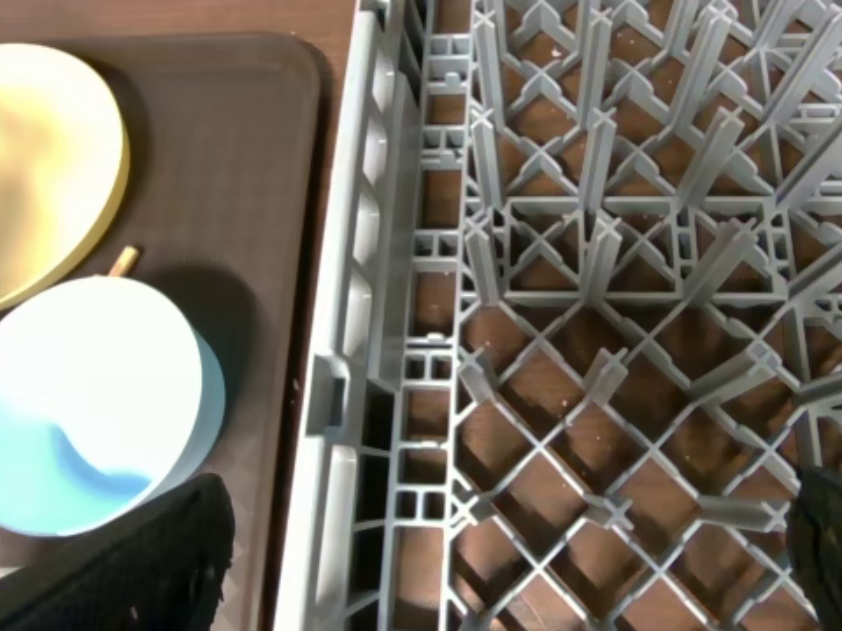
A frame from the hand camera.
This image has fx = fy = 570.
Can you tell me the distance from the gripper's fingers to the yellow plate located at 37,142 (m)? roughly 0.416 meters
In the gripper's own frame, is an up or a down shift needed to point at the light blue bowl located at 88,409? down
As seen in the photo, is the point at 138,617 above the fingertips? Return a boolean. false
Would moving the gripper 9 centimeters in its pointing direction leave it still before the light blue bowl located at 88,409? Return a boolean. true
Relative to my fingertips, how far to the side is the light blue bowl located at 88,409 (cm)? 22.1 centimeters to the left
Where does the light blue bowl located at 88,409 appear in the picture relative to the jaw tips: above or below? above
